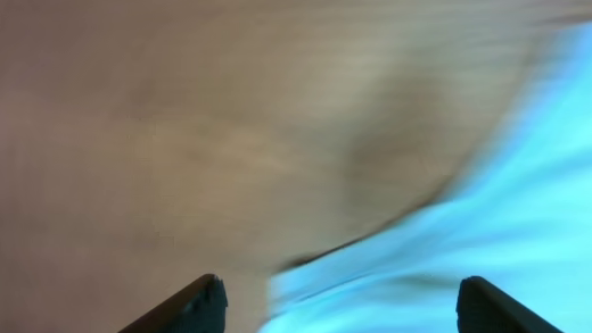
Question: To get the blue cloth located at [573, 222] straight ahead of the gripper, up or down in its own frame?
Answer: down

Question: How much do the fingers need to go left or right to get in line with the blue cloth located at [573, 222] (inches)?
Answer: 4.5 right

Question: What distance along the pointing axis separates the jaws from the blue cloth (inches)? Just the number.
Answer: 3.1

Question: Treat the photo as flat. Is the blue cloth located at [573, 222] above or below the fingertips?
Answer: above

